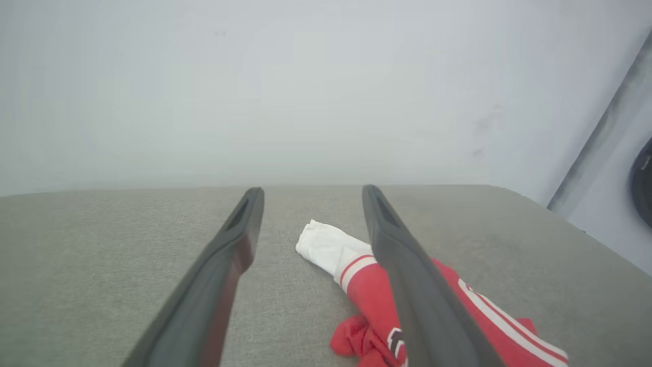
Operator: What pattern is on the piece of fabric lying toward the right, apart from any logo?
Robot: Red and white stripes
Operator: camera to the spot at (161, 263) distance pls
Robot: 0.278 m or so.
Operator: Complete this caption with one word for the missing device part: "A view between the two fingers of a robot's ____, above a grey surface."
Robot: Gripper
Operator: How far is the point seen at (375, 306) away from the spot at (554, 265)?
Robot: Around 0.343 m, point to point.
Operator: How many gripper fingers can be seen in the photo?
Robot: Two fingers
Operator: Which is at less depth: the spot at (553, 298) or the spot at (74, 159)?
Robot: The spot at (553, 298) is closest.
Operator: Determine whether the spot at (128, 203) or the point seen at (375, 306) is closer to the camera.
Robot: It's the point seen at (375, 306).
